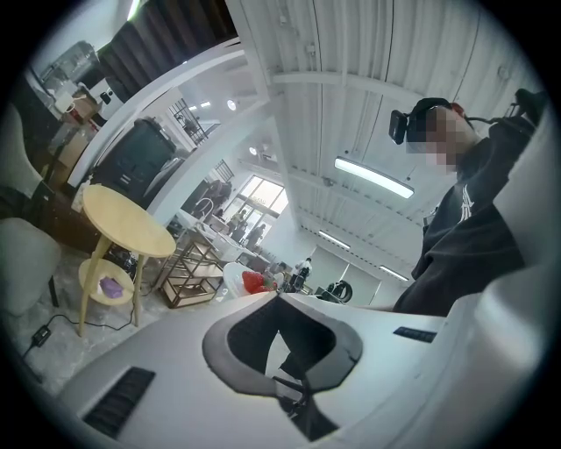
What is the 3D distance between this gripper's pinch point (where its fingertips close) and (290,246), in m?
4.87

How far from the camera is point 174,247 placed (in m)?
0.63

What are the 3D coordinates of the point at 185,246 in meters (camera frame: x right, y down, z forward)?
(-0.895, 0.209, 1.068)

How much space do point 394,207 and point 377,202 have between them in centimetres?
33.5

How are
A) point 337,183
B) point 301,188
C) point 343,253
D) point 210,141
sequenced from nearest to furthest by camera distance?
point 210,141 < point 337,183 < point 301,188 < point 343,253

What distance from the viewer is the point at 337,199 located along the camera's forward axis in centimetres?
290.7

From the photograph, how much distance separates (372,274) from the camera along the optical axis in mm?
4151

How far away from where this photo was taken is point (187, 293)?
1097mm

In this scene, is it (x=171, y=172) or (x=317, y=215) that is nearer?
(x=171, y=172)

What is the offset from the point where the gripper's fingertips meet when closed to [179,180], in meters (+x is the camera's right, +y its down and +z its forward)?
(-0.969, -0.471, 0.921)

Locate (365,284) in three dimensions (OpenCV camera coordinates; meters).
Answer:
(3.207, 2.311, 4.330)

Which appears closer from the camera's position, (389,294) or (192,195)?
(192,195)

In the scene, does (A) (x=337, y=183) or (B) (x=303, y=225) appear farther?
(B) (x=303, y=225)

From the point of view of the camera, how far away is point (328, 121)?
149.6cm

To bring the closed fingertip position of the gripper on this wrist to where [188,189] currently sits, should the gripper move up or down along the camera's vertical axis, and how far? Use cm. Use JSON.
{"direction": "up", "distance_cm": 40.5}

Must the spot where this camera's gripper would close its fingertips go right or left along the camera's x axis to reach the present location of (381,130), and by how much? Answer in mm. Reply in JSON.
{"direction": "right", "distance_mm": 1203}

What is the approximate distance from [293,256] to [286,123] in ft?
13.50

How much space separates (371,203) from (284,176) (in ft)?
6.33

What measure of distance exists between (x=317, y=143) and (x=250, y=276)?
2.33 metres

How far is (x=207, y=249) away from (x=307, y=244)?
416.7 centimetres

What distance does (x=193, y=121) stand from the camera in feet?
14.74

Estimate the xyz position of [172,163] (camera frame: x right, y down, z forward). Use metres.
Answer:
(-1.477, -0.826, 1.397)

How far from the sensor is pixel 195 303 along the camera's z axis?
1181 millimetres

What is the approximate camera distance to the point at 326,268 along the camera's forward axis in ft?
15.47

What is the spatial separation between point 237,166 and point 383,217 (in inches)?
237.31

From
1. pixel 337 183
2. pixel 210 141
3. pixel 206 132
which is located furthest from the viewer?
pixel 206 132

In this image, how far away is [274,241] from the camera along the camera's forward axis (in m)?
5.04
